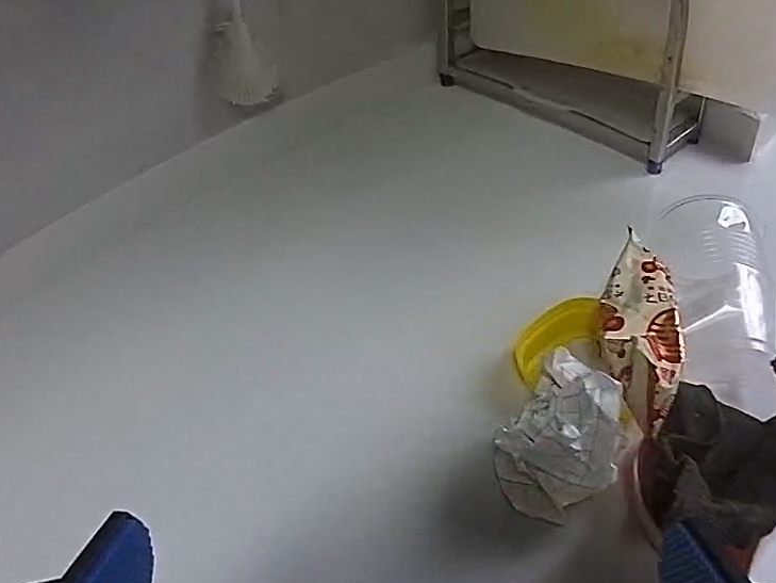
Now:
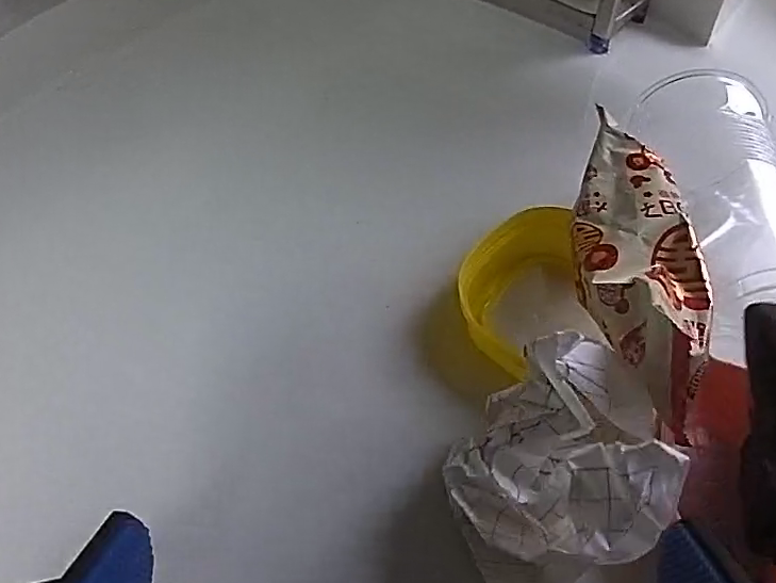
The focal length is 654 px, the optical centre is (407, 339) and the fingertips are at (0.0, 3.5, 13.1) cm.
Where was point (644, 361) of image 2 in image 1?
[630, 389]
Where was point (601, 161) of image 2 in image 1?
[624, 265]
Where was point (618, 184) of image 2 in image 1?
[633, 281]
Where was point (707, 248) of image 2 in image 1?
[694, 328]
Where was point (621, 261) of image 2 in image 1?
[625, 327]
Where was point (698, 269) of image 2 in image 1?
[677, 338]
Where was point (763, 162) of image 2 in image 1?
[747, 265]
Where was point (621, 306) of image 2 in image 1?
[621, 353]
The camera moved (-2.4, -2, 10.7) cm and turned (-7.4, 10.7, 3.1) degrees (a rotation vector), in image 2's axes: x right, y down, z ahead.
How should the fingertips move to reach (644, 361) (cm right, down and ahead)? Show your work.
Same point in image 1: (630, 389)
Lens distortion: small
Corrected for the turn = (630, 389) rotated by (7.4, -10.7, -3.1) degrees = (500, 295)
Shift in x = 500 − 644 = -144 px
Pixels from centre = 500 − 407 = 93 px
Depth = (focal length × move right − pixels from centre × move ahead) / shift = (654 × (-2.4) − 93 × 10.7) / (-144) = (-1569.6 − 995.1) / (-144) = -2564.7 / (-144) = 17.8 cm
Right of the camera ≈ 6.8 cm
Down from the camera ≈ 0.6 cm
Offset = (right, down, depth) − fingertips = (6.8, 0.6, 17.8) − (0.0, 3.5, 13.1) = (6.8, -2.9, 4.7) cm
Between the fingers? no
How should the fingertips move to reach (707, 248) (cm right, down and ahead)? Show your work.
Same point in image 1: (694, 328)
Lens distortion: large, but it mostly cancels out here
Corrected for the turn = (694, 328) rotated by (7.4, -10.7, -3.1) degrees = (557, 234)
Shift in x = 557 − 707 = -150 px
Pixels from centre = 557 − 407 = 150 px
Depth = (focal length × move right − pixels from centre × move ahead) / shift = (654 × (-2.4) − 150 × 10.7) / (-150) = (-1569.6 − 1605) / (-150) = -3174.6 / (-150) = 21.2 cm
Right of the camera ≈ 10.5 cm
Down from the camera ≈ -3.2 cm
Offset = (right, down, depth) − fingertips = (10.5, -3.2, 21.2) − (0.0, 3.5, 13.1) = (10.5, -6.7, 8.1) cm
Between the fingers? no
